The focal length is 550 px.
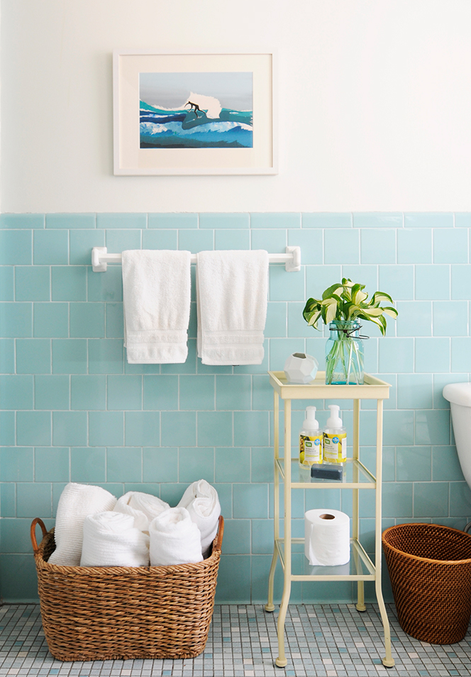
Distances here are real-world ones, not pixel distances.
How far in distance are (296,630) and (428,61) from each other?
186cm

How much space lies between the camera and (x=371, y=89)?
180cm

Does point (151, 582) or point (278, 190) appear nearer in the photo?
point (151, 582)

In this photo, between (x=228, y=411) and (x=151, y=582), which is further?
(x=228, y=411)

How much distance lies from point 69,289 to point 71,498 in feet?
2.17

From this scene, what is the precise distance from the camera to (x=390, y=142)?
1.81m

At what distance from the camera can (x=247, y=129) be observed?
5.84 feet

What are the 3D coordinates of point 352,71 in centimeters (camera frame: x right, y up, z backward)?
(38, 87, -179)

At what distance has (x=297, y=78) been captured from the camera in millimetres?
1788

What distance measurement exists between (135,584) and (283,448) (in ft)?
2.16

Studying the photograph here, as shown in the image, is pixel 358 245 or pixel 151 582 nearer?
pixel 151 582

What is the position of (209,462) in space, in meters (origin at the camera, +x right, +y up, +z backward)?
(-0.09, -0.41, -1.82)

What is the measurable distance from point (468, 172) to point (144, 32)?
115 centimetres

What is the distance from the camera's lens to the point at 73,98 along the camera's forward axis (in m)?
1.77

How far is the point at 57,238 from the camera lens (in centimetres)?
177

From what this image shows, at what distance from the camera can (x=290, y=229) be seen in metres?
1.80

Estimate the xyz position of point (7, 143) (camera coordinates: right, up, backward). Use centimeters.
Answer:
(-75, 64, -177)

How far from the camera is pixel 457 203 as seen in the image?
1.83m

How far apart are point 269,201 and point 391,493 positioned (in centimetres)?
106

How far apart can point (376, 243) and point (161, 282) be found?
0.72 m

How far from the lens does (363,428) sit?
184 centimetres
